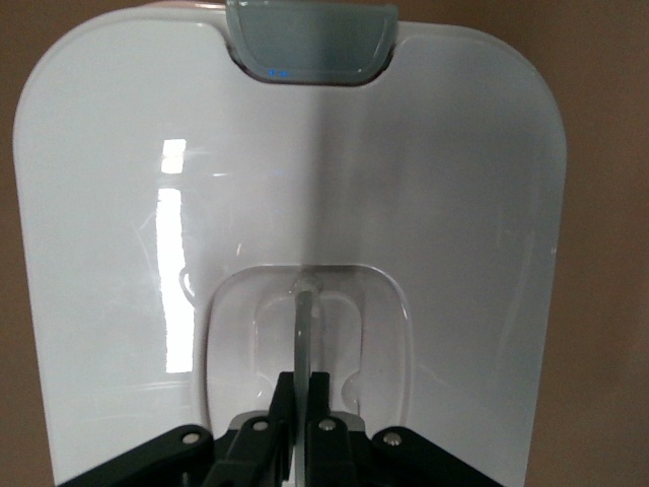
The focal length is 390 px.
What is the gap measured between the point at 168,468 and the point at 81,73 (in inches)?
5.82

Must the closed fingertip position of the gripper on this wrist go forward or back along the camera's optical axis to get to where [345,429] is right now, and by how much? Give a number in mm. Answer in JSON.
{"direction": "back", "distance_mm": 47}

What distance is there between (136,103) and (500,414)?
0.766 feet

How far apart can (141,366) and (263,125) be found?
0.410 feet

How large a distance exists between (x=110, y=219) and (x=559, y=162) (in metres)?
0.21

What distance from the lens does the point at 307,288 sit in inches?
6.92

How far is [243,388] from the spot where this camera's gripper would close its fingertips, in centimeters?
4.0

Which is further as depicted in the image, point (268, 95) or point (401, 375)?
point (401, 375)

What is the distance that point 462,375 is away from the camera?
0.20 meters

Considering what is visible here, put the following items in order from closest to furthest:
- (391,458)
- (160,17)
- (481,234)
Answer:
(391,458) < (160,17) < (481,234)

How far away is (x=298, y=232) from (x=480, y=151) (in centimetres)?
9.0

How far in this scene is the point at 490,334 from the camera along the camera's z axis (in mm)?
199

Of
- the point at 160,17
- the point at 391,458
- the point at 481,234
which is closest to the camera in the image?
the point at 391,458

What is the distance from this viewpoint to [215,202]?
17.2 cm

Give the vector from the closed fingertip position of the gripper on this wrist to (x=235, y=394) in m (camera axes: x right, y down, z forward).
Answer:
(-0.034, 0.009, 0.026)

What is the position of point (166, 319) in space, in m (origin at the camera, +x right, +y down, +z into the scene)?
(-0.075, 0.033, 0.182)

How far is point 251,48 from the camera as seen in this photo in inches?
6.01

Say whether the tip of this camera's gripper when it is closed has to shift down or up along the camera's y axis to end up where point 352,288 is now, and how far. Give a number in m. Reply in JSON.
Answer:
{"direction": "up", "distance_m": 0.043}

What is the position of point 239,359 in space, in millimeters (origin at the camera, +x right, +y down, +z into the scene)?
(-42, 53, 187)

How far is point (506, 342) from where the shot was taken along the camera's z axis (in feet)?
0.66

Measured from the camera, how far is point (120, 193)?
0.548ft

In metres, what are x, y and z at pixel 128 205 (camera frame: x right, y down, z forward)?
(-0.086, -0.018, 0.169)

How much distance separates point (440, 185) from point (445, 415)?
12.0 cm

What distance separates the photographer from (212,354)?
0.19 metres

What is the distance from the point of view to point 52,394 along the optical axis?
180mm

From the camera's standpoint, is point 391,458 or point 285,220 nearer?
point 391,458

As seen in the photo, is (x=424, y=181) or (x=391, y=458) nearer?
(x=391, y=458)
